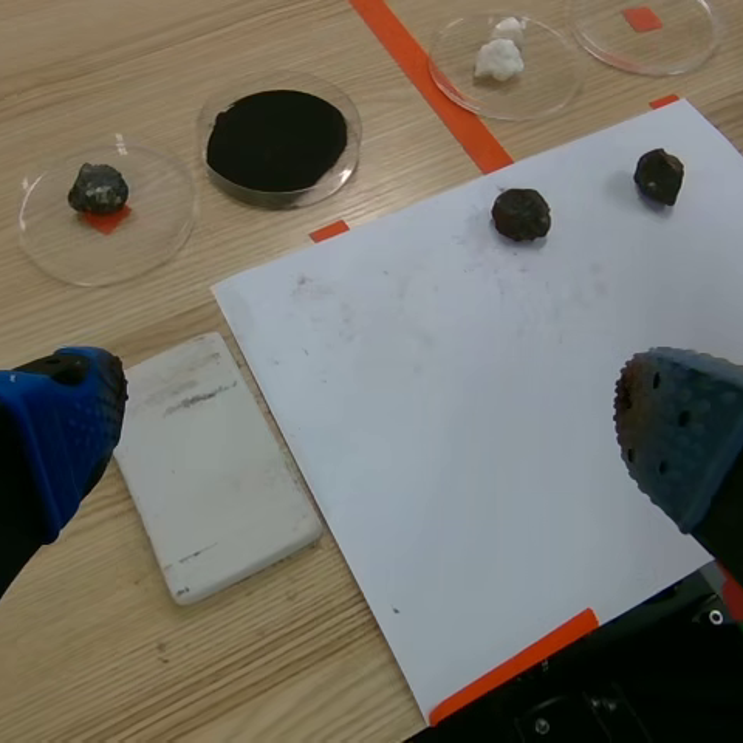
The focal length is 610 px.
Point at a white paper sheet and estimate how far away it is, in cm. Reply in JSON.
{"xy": [435, 362], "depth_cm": 28.2}
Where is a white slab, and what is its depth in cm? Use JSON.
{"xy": [223, 506], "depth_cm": 24.4}
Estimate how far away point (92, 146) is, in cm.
33.9
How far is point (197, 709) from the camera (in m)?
0.22
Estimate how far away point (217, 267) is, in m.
0.30
